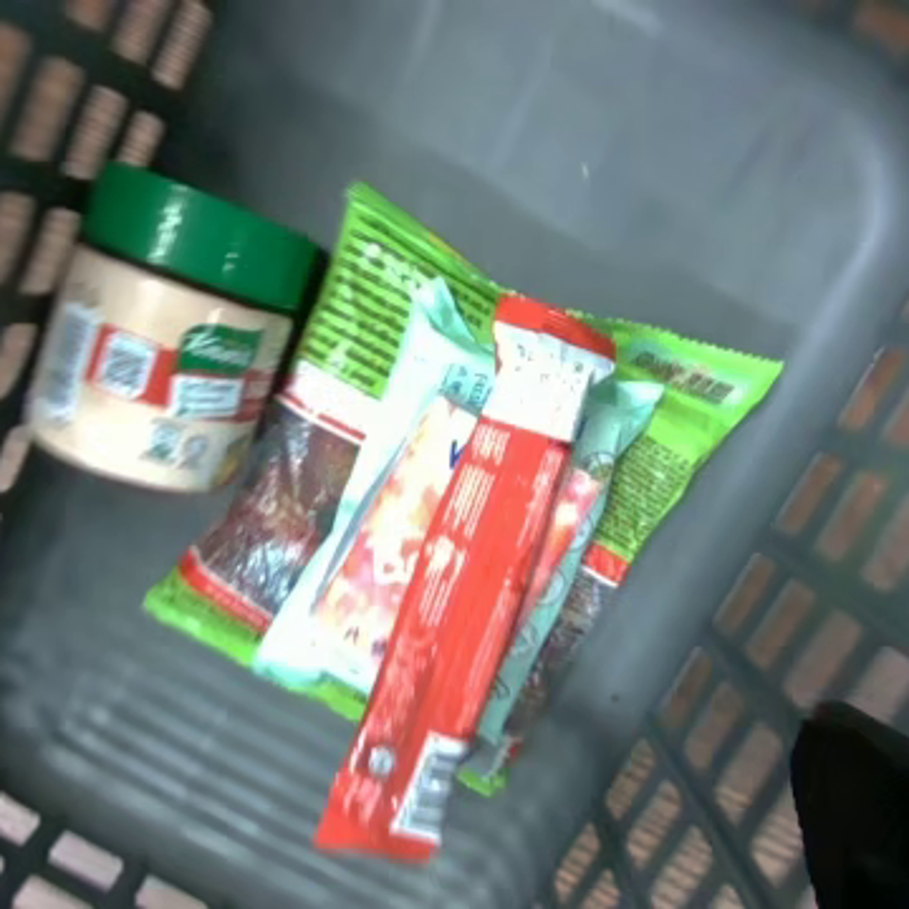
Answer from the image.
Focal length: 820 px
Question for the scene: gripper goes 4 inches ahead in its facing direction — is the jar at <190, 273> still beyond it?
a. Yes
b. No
a.
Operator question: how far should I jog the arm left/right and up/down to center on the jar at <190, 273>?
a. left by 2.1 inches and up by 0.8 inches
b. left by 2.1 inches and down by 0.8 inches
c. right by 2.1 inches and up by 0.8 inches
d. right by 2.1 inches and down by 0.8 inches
a.
